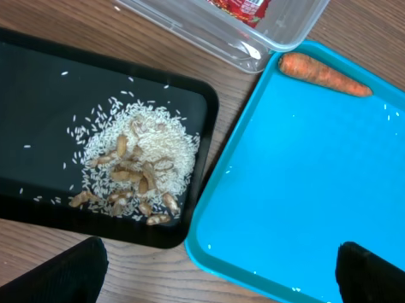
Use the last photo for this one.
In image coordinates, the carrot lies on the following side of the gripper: right.
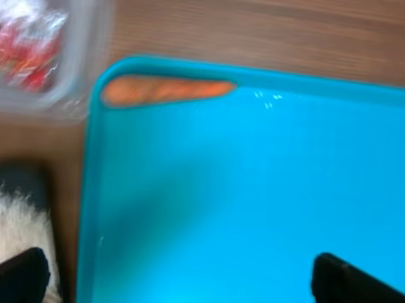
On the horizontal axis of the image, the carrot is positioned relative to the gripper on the left.
